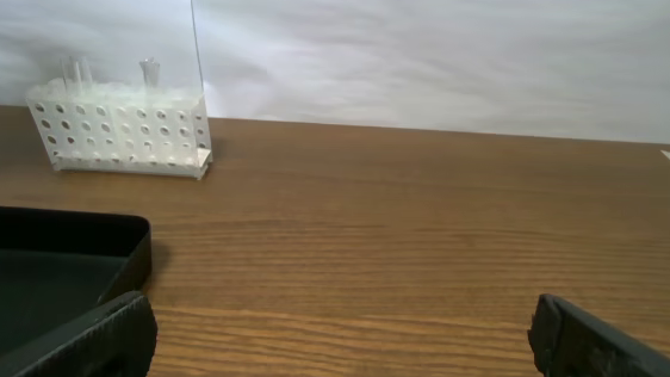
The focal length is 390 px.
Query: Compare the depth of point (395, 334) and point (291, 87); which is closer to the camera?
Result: point (395, 334)
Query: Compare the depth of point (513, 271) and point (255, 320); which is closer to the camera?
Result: point (255, 320)
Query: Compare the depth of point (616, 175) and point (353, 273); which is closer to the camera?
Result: point (353, 273)
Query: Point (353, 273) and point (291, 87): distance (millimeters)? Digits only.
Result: 356
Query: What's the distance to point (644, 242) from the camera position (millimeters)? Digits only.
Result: 408
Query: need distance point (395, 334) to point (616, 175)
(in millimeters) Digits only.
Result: 442
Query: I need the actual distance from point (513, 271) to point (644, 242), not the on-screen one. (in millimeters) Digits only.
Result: 172
